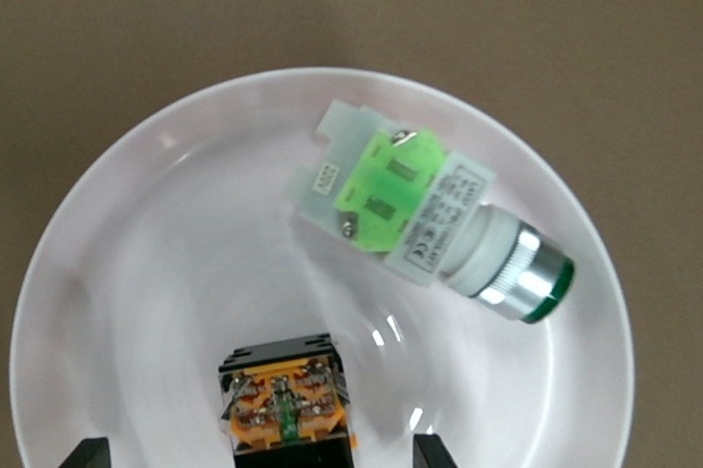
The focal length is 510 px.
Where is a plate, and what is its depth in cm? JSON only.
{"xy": [176, 259], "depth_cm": 16.6}
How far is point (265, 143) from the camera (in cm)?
16.1
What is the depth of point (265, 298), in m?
0.167
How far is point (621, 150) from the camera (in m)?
0.166
